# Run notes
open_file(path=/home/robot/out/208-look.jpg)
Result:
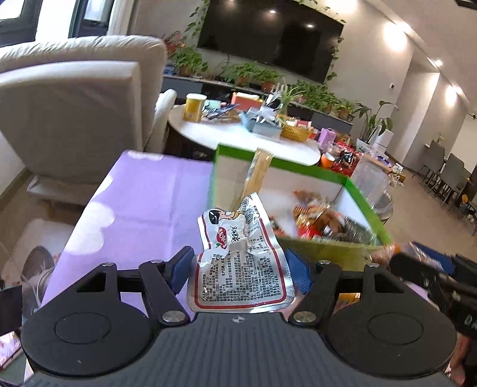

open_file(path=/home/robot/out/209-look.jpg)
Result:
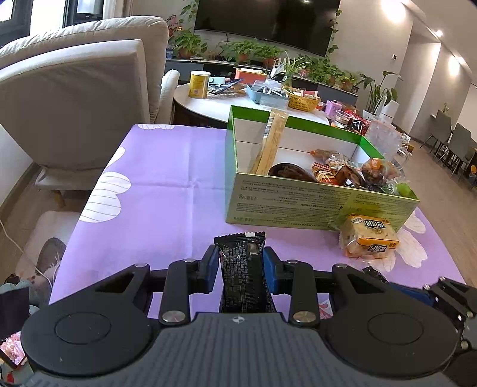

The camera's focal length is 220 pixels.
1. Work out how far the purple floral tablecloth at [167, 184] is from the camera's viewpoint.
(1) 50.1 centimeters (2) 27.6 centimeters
(2)
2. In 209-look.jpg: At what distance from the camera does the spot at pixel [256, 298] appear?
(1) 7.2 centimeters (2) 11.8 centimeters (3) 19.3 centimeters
(2)
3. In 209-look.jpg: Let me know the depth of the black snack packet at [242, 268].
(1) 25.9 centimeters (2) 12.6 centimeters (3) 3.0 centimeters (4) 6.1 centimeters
(2)
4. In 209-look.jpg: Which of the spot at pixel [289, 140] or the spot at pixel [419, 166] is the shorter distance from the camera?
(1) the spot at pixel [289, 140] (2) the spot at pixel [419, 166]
(1)
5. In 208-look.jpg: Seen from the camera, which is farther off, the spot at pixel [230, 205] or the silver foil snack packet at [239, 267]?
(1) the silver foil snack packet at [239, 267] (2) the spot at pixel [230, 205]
(2)
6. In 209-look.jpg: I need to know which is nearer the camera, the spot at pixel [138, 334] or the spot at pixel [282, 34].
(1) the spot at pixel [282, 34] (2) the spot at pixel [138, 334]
(2)
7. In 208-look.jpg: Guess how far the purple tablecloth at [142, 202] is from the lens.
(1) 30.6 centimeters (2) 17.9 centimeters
(1)
